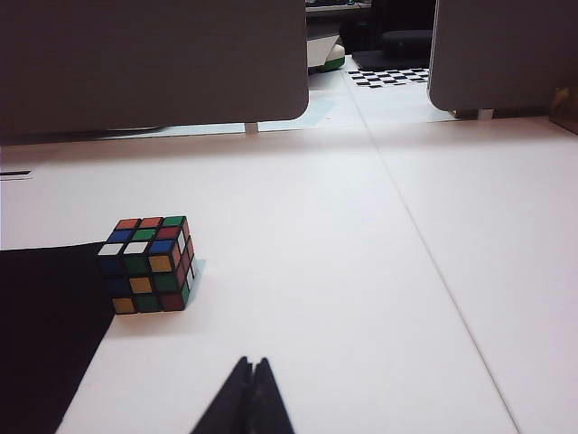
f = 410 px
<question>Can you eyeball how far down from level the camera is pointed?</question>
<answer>30°</answer>
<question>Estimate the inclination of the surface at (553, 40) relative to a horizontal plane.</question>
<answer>87°</answer>
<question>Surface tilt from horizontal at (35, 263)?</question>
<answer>0°</answer>
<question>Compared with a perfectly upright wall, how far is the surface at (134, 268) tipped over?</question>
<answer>0°</answer>
